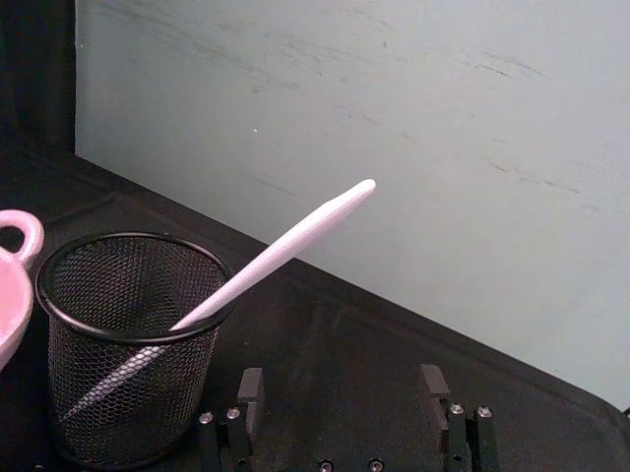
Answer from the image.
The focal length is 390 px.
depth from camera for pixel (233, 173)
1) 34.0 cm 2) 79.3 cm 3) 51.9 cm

2

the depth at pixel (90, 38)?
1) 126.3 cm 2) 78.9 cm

2

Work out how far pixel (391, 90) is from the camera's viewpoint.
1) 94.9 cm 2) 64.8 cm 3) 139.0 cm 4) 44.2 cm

2

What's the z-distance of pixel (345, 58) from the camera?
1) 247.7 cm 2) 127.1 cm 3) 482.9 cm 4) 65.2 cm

4

